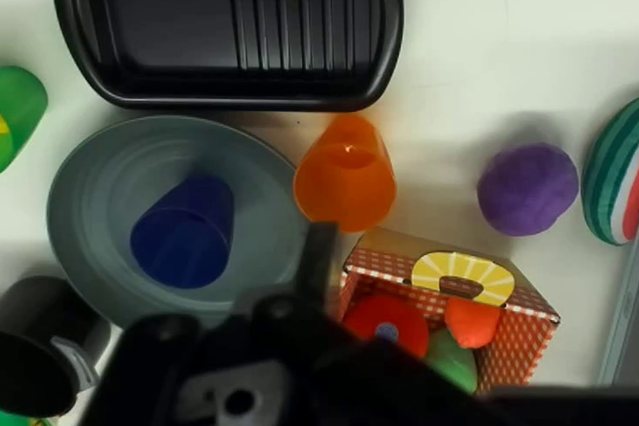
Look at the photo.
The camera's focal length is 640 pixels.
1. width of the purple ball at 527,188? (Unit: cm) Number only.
8.3
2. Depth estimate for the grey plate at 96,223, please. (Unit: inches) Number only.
23.1
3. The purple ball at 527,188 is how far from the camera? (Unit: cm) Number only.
49.8
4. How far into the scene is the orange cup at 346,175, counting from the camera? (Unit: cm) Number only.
54.9
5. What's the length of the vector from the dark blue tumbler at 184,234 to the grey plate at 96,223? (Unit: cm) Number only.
14.9
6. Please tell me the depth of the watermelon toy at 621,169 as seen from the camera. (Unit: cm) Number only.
50.1
